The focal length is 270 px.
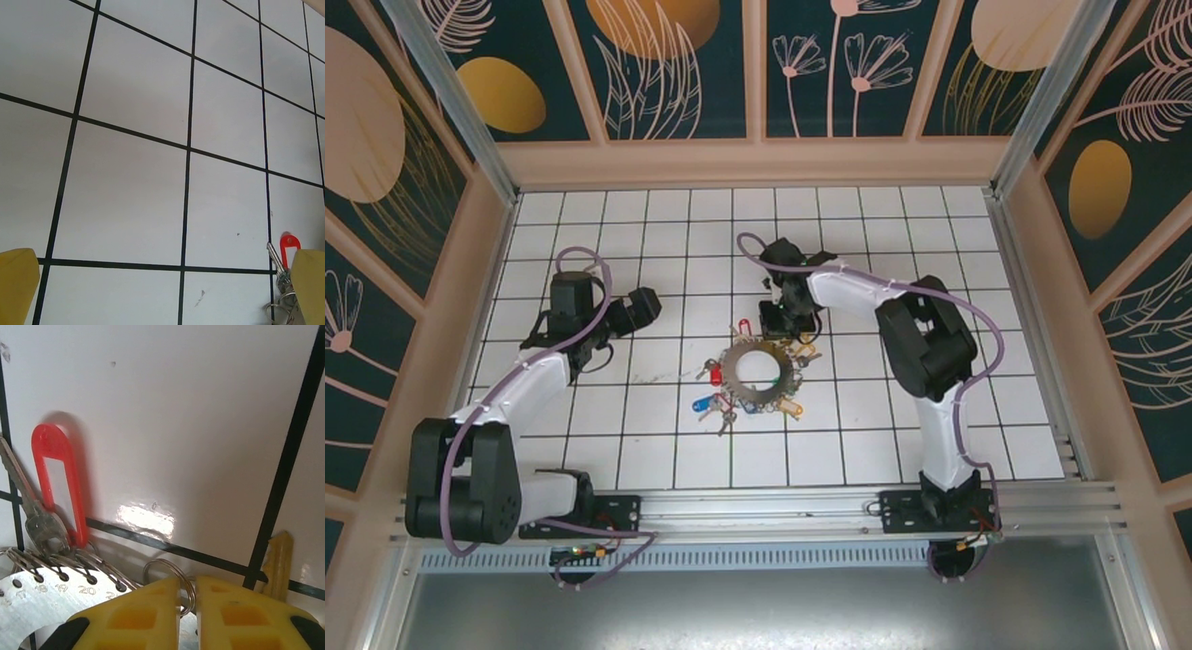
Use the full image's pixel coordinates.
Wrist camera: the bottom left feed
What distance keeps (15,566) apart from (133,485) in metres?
0.083

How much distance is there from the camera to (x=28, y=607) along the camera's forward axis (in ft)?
0.432

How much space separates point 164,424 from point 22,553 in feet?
0.305

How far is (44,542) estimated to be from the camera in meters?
0.117

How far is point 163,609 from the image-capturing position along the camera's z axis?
0.221 ft

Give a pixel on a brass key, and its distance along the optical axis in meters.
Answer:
[277,558], 0.082 meters

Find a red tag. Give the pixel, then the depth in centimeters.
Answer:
[58, 477], 10.4 centimeters

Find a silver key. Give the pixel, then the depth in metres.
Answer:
(24, 497), 0.112 metres

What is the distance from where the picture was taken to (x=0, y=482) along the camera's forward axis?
117 mm

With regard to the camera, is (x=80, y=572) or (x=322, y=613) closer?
(x=322, y=613)

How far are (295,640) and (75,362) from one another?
3.73 inches

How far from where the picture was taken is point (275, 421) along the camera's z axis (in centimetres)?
6.9

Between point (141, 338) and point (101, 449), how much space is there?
0.037 meters

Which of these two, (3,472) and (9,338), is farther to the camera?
(3,472)

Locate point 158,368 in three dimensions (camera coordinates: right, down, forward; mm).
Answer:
(-1, -34, 76)

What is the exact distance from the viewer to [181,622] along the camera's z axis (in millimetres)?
105

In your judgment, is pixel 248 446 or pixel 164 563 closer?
pixel 248 446

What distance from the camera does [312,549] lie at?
0.252 ft

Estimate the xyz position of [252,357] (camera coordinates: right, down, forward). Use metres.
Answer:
(0.023, -0.033, 0.066)

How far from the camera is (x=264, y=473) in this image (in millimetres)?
75
